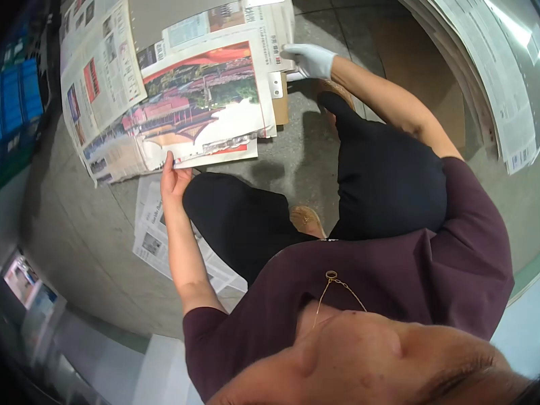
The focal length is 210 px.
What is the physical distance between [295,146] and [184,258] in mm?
444

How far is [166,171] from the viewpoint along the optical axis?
1.488ft

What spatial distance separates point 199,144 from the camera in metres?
0.460

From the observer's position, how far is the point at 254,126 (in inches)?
17.98

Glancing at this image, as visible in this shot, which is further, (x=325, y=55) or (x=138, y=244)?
(x=138, y=244)

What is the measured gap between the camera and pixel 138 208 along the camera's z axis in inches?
32.64

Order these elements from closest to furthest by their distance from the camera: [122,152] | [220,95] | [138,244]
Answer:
[220,95], [122,152], [138,244]

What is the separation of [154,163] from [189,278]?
1.022 feet

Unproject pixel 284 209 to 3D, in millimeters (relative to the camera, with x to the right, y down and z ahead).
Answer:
(40, 20, 600)

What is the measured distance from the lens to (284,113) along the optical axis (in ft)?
1.512

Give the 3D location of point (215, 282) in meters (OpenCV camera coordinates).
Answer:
(-0.298, 0.433, 1.042)

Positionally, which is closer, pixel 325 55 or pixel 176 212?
pixel 325 55

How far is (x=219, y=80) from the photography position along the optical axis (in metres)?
0.413

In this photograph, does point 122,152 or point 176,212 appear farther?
point 122,152

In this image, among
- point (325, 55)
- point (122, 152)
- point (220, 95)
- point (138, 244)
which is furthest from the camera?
point (138, 244)

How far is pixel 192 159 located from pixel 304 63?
0.341 metres

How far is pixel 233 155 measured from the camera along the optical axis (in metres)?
0.488

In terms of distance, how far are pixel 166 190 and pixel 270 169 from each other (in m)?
0.338

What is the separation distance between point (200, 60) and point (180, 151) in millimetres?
226

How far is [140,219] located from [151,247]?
0.610 feet

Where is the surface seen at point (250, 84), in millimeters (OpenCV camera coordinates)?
(-49, -270, 423)

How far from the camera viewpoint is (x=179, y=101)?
1.424 feet

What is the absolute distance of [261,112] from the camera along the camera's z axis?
17.62 inches
